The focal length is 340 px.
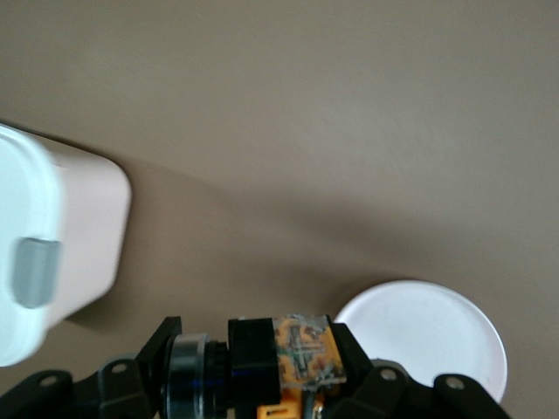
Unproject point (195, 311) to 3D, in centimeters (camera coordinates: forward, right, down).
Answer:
(44.3, -11.4, 13.2)

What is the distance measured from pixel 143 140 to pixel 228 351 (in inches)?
14.63

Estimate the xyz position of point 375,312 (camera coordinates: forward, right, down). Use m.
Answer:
(0.384, 0.106, 0.115)

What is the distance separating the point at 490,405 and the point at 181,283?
0.400m

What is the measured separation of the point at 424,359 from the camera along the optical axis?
377mm

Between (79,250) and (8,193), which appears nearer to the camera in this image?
(8,193)

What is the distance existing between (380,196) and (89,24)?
427mm

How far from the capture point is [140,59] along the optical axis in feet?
1.382

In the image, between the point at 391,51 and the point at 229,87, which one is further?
the point at 229,87

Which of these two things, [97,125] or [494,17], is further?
[97,125]

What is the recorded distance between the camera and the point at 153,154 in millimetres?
431

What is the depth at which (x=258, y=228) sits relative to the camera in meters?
0.408

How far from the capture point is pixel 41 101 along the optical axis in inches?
18.28

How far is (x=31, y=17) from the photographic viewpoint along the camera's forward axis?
453 mm

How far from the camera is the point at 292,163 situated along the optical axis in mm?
390

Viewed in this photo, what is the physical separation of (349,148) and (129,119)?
0.282 m

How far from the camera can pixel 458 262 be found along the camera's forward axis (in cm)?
35.9

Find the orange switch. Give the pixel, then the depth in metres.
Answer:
(281, 362), 0.124 metres
